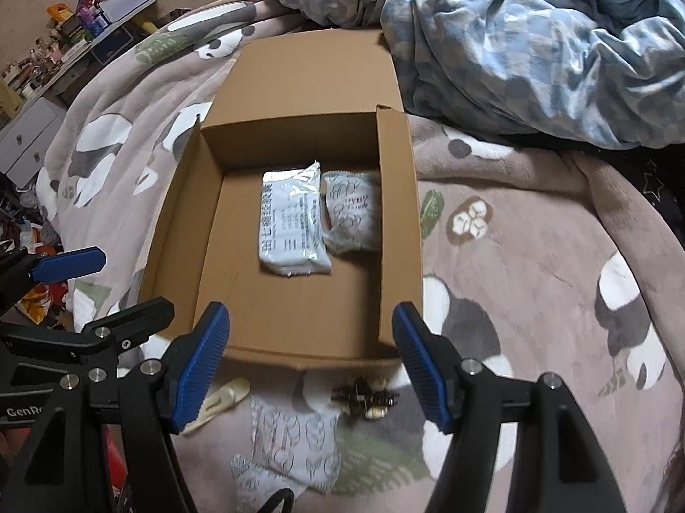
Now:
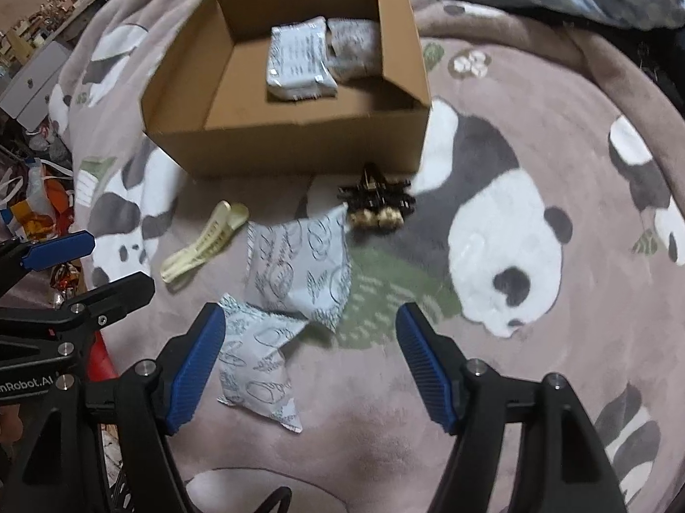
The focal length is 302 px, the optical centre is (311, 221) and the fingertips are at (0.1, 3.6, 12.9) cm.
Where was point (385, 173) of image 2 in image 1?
[373, 383]
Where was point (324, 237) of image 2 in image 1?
[319, 436]
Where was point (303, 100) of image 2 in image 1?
[296, 275]
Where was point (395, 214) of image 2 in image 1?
[380, 413]
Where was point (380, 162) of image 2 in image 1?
[369, 374]
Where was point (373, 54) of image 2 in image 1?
[371, 236]
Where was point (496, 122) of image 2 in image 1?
[486, 305]
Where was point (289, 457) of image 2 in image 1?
out of view
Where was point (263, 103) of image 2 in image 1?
[255, 272]
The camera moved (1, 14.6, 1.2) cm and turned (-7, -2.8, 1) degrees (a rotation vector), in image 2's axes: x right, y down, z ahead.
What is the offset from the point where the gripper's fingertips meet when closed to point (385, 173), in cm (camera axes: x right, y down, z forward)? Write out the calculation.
In image 1: (373, 383)
Lens distortion: too large to triangulate
Estimated depth ≈ 25.5 cm
Right of the camera ≈ 6.5 cm
Down from the camera ≈ -4.2 cm
Offset = (right, down, depth) − fingertips = (6.5, -4.2, 25.5) − (0.1, 3.6, 12.9) = (6.4, -7.8, 12.6) cm
Between the fingers? no
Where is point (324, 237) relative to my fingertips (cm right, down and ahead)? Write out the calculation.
In image 1: (319, 436)
Lens distortion: too large to triangulate
Estimated depth ≈ 20.0 cm
Right of the camera = (x − centre x) × depth ÷ focal length = (324 − 311) × 20.0 ÷ 302 = 0.9 cm
Down from the camera = (y − centre y) × depth ÷ focal length = (237 − 221) × 20.0 ÷ 302 = 1.1 cm
Offset = (right, down, depth) − fingertips = (0.9, 1.1, 20.0) − (0.1, 3.6, 12.9) = (0.8, -2.5, 7.1) cm
Between the fingers? no
